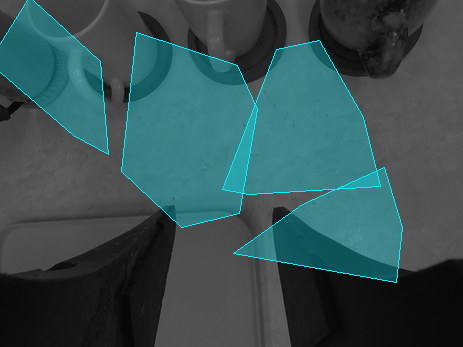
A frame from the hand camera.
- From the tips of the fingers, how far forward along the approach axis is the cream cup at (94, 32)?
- The along-axis distance from the fingertips to the cream cup at (94, 32) works out to 6.4 in.
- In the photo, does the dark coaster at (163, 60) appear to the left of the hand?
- Yes
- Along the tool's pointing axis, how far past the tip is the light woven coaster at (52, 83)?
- Ignoring sideways offset, the light woven coaster at (52, 83) is ahead of the fingertips along the gripper's axis by 8.9 in.
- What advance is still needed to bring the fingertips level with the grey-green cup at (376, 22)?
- The remaining forward travel before the fingers are even with the grey-green cup at (376, 22) is 5.9 in.
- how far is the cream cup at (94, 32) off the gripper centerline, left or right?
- I need to move sideways to line up with the cream cup at (94, 32), and the move is 4.3 in to the left.
